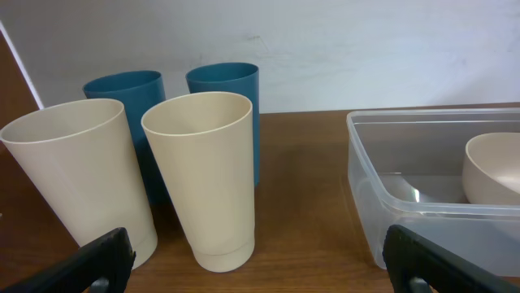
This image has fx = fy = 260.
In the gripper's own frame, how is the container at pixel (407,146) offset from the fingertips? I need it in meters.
right 0.205, down 0.089 and forward 0.260

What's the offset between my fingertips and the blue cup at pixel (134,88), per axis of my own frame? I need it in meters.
left 0.136, up 0.005 and forward 0.210

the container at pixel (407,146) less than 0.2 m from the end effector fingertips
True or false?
false

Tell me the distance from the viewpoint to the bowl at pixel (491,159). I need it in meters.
0.342

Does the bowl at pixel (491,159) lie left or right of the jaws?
right

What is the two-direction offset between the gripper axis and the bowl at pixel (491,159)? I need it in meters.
right 0.304 and down 0.093

